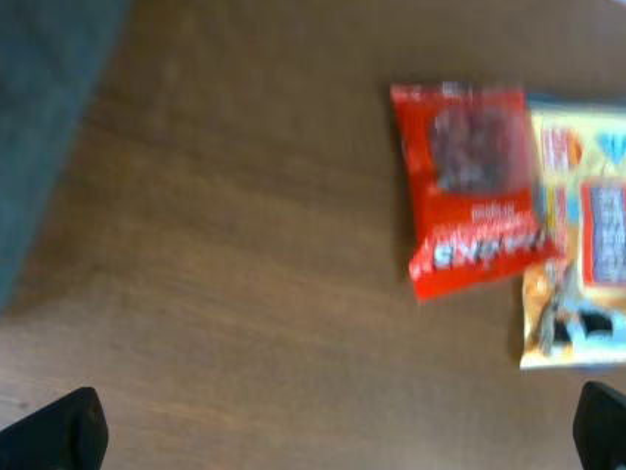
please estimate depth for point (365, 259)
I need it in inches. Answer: The depth is 14.4in.
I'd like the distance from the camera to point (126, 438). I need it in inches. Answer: 12.8in or so.
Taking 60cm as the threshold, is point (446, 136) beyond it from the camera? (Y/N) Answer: N
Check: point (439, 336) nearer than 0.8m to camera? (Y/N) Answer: Y
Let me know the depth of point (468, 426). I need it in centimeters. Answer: Looks like 35.5cm.
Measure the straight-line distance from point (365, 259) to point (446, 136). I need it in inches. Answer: Roughly 4.4in.
